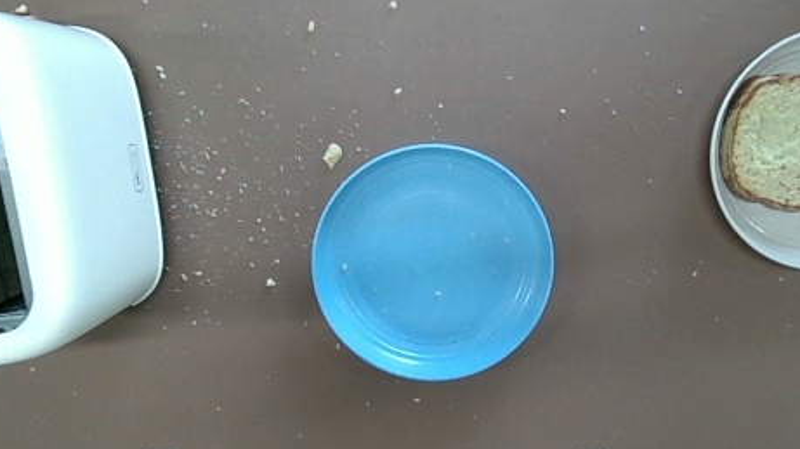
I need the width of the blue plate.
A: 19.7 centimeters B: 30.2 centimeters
A: 19.7 centimeters
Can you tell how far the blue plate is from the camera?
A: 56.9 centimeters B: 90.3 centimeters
A: 56.9 centimeters
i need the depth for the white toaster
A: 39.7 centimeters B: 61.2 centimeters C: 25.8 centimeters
A: 39.7 centimeters
